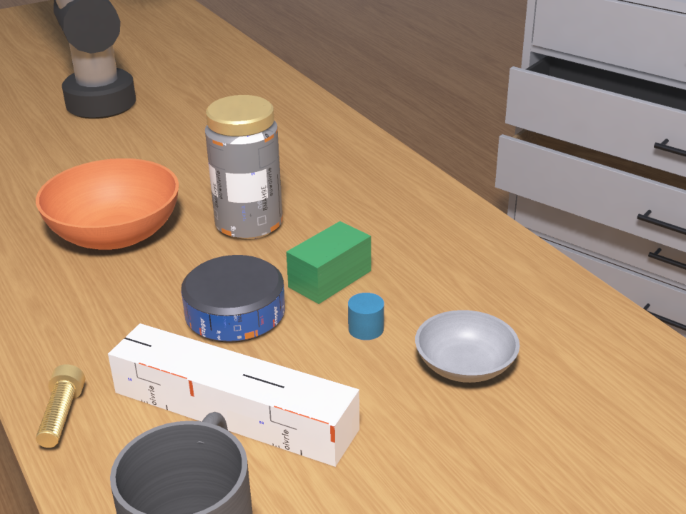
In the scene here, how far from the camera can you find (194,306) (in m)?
0.760

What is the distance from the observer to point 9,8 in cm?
147.1

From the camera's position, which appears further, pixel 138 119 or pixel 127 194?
pixel 138 119

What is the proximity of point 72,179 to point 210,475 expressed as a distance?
17.62 inches

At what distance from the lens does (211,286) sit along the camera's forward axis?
0.777 metres

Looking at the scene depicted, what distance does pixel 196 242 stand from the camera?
0.899m

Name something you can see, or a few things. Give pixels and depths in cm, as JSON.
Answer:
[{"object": "can", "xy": [233, 298], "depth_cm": 76.2}, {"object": "bolt", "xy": [59, 402], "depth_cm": 68.6}]

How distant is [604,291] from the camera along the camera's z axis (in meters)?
0.823

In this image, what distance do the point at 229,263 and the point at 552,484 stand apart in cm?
32.6

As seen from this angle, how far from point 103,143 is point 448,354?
52.8 centimetres

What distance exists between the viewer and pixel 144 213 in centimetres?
93.6

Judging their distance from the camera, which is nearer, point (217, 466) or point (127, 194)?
point (217, 466)

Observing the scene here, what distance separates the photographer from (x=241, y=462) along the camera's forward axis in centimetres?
54.1

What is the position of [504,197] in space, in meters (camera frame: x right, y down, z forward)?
(0.448, -0.165, 2.616)

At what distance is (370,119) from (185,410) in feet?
7.951

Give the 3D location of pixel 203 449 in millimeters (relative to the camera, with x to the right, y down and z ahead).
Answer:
(-84, 116, 571)

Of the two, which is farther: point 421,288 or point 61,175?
point 61,175

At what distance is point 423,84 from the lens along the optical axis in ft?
10.737
